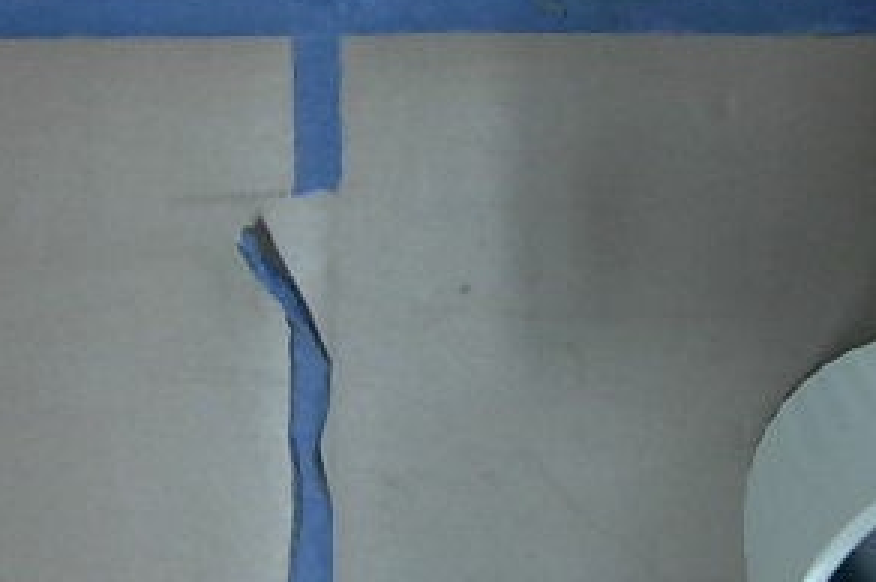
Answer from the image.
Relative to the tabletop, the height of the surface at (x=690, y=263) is 0 centimeters.
